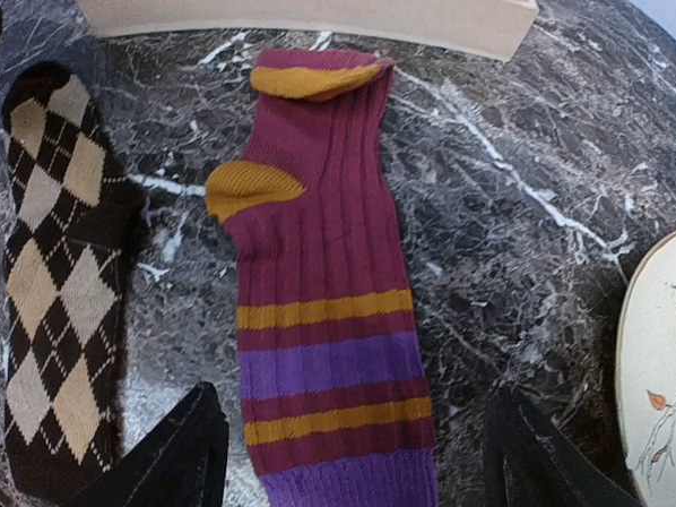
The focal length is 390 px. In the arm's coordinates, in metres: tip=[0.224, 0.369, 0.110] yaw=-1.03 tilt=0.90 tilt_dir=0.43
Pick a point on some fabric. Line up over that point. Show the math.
Fabric: pixel (334, 389)
Going straight down, the gripper lands at: (326, 397)
Gap right in the picture ≈ 0.003 m
Gap up in the picture ≈ 0.004 m
Picture right, in the arm's axes = (cos(yaw), sin(yaw)) = (cos(-1.03), sin(-1.03)) = (0.515, -0.857)
Picture up, in the arm's axes = (-sin(yaw), cos(yaw)) = (0.857, 0.515)
Move = gap right · picture right + gap up · picture up = 0.003 · (0.515, -0.857) + 0.004 · (0.857, 0.515) = (0.005, -0.001) m
Target = tip + move = (0.224, 0.369) + (0.005, -0.001) = (0.229, 0.368) m
Distance to move = √(0.005² + (-0.001)²) = 0.005 m
Lined up to begin with (within 0.02 m)? 0.005 < 0.02, so yes
